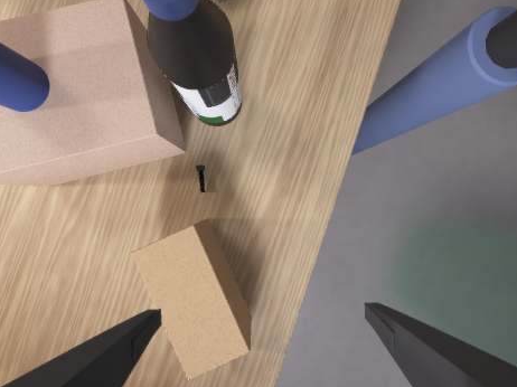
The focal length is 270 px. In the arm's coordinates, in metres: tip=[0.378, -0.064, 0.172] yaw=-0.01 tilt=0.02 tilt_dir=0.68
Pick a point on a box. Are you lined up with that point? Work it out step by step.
Box: pixel (196, 298)
Spot straight below the gripper: (259, 247)
Offset right in the image ≈ -0.056 m
Offset up in the image ≈ -0.029 m
Image right, in the arm's axes = (cos(yaw), sin(yaw)) = (cos(-0.01), sin(-0.01)) = (1.000, -0.010)
Image up, in the arm's axes = (-sin(yaw), cos(yaw)) = (0.010, 1.000)
Move = offset right × image right + offset up × image up = -0.056 × (1.000, -0.010) + (-0.029) × (0.010, 1.000) = (-0.056, -0.028) m
Target = tip + move = (0.378, -0.064) + (-0.056, -0.028) = (0.322, -0.092) m
Length of the move = √((-0.056)² + (-0.028)²) = 0.063 m
Lined up (within 0.02 m)? 0.063 ≥ 0.02, so no
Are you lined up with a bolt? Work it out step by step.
Bolt: pixel (201, 180)
Spot straight below the gripper: (259, 247)
Offset right in the image ≈ -0.062 m
Offset up in the image ≈ 0.076 m
Image right, in the arm's axes = (cos(yaw), sin(yaw)) = (cos(-0.01), sin(-0.01)) = (1.000, -0.010)
Image up, in the arm's axes = (-sin(yaw), cos(yaw)) = (0.010, 1.000)
Move = offset right × image right + offset up × image up = -0.062 × (1.000, -0.010) + 0.076 × (0.010, 1.000) = (-0.061, 0.077) m
Target = tip + move = (0.378, -0.064) + (-0.061, 0.077) = (0.317, 0.013) m
Length of the move = √((-0.061)² + 0.077²) = 0.098 m
Lined up (within 0.02 m)? 0.098 ≥ 0.02, so no
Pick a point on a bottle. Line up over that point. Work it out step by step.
Bottle: pixel (193, 47)
Spot straight below the gripper: (259, 247)
Offset right in the image ≈ -0.038 m
Offset up in the image ≈ 0.149 m
Image right, in the arm's axes = (cos(yaw), sin(yaw)) = (cos(-0.01), sin(-0.01)) = (1.000, -0.010)
Image up, in the arm's axes = (-sin(yaw), cos(yaw)) = (0.010, 1.000)
Move = offset right × image right + offset up × image up = -0.038 × (1.000, -0.010) + 0.149 × (0.010, 1.000) = (-0.037, 0.149) m
Target = tip + move = (0.378, -0.064) + (-0.037, 0.149) = (0.341, 0.085) m
Length of the move = √((-0.037)² + 0.149²) = 0.154 m
Lined up before the move (within 0.02 m)? 0.154 ≥ 0.02, so no
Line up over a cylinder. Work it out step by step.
Cylinder: pixel (9, 77)
Spot straight below the gripper: (259, 247)
Offset right in the image ≈ -0.163 m
Offset up in the image ≈ 0.139 m
Image right, in the arm's axes = (cos(yaw), sin(yaw)) = (cos(-0.01), sin(-0.01)) = (1.000, -0.010)
Image up, in the arm's axes = (-sin(yaw), cos(yaw)) = (0.010, 1.000)
Move = offset right × image right + offset up × image up = -0.163 × (1.000, -0.010) + 0.139 × (0.010, 1.000) = (-0.162, 0.141) m
Target = tip + move = (0.378, -0.064) + (-0.162, 0.141) = (0.216, 0.077) m
Length of the move = √((-0.162)² + 0.141²) = 0.215 m
Lined up before the move (within 0.02 m)? 0.215 ≥ 0.02, so no
